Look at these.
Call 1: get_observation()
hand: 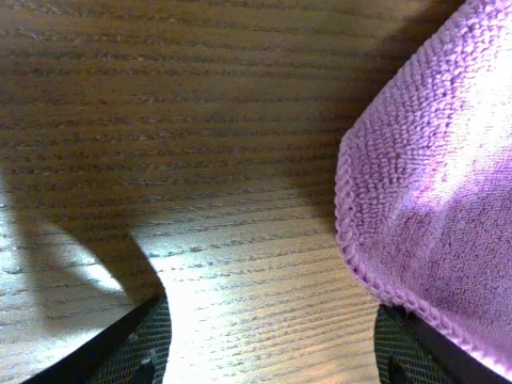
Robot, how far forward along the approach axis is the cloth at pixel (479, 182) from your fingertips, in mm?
31
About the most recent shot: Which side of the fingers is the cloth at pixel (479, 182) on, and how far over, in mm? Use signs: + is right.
+69
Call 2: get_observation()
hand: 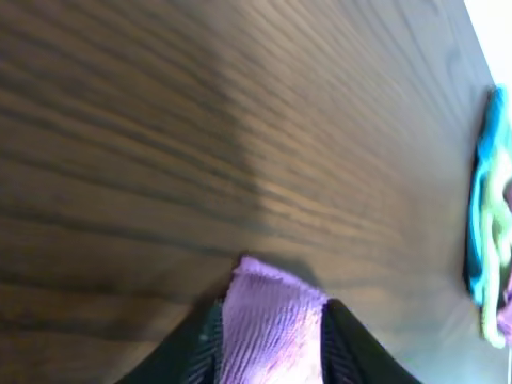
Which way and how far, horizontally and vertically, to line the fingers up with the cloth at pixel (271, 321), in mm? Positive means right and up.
(+2, -28)
